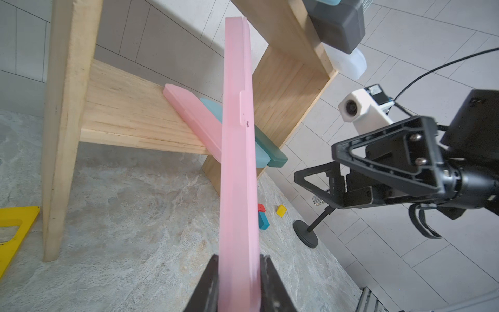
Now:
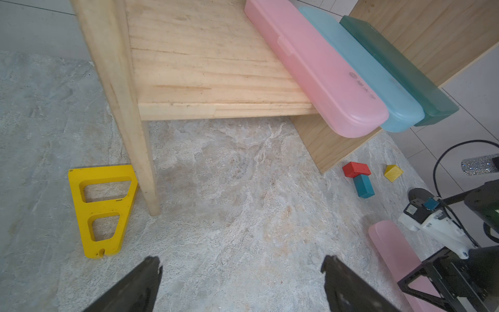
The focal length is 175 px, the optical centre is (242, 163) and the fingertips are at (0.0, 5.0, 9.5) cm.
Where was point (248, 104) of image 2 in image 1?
[162, 141]
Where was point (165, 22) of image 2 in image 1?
[102, 88]
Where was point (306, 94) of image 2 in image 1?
[202, 142]
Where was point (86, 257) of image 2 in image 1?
out of view
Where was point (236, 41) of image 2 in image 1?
[155, 108]
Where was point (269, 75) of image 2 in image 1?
[177, 129]
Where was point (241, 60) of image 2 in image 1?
[158, 118]
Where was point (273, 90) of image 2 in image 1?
[180, 137]
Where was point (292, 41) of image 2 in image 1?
[192, 113]
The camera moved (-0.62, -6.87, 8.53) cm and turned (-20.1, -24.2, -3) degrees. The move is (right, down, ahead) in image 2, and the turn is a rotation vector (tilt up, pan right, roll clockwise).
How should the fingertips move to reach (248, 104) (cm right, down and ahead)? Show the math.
In image 1: (162, 141)
Lens distortion: small
Corrected for the turn = (162, 141) rotated by (20.1, 24.2, 3) degrees = (240, 75)
Disparity in y = 75 - 104 = -29 px
Pixels from centre = 75 - 163 = -88 px
Depth = (focal length * move down - pixels from centre * move ahead) / disparity = (175 * (-6.87) - (-88) * 8.53) / (-29) = (-1202.25 - (-750.64)) / (-29) = -451.61 / (-29) = 15.6 cm
Right of the camera: about 0.5 cm
Down from the camera: about -4.9 cm
From the fingertips = (right, down, depth) - fingertips = (0.5, -4.9, 15.6) - (0.0, 5.0, 9.5) = (0.5, -9.9, 6.1) cm
Between the fingers? no
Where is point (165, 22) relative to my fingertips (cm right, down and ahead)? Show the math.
In image 1: (102, 88)
Lens distortion: small, but non-square pixels can throw off triangulation
Depth by eye: about 16.1 cm
Right of the camera: about -7.1 cm
Down from the camera: about -12.2 cm
From the fingertips = (right, down, depth) - fingertips = (-7.1, -12.2, 16.1) - (0.0, 5.0, 9.5) = (-7.1, -17.2, 6.6) cm
Between the fingers? no
